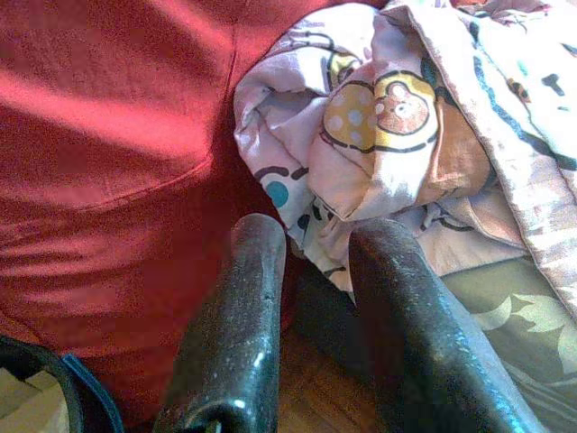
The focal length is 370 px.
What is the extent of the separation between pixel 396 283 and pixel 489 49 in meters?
0.32

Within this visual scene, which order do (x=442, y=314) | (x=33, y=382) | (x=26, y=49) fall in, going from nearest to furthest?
(x=442, y=314), (x=26, y=49), (x=33, y=382)

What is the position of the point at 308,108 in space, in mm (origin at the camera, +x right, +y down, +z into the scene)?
(19, -106, 352)

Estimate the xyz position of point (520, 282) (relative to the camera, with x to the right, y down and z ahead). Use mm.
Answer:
(199, 56, 307)

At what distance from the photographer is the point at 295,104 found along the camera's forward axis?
0.37 meters

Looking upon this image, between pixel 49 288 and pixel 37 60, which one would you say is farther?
pixel 49 288

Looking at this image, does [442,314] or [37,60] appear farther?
[37,60]

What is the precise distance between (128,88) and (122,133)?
0.03 m

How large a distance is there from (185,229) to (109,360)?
0.20 meters

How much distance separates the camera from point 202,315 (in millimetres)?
66

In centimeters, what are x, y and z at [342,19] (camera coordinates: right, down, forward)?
(5.7, -21.5, 38.9)

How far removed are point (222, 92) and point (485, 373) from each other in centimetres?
33.9

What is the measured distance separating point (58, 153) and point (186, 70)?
0.11 m

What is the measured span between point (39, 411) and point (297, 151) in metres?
0.47

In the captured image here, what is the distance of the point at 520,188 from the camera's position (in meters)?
0.29

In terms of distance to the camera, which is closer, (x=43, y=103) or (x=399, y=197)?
(x=43, y=103)

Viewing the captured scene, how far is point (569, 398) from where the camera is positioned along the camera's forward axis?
0.31 m

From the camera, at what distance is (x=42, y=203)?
0.851 ft

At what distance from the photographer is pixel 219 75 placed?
0.32 m

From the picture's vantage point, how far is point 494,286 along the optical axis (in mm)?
316

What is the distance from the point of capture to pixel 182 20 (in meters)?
0.24

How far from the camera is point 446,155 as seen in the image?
0.939 feet

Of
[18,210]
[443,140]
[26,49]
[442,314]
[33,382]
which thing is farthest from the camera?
[33,382]
